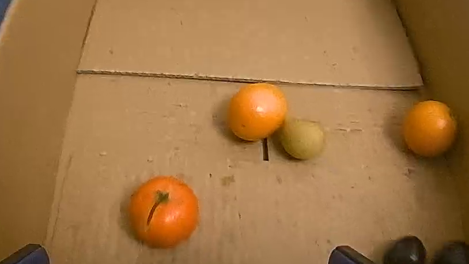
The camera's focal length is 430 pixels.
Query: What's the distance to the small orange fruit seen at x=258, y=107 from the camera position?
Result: 26.5 cm
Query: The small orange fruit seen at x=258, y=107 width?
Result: 3.7 cm
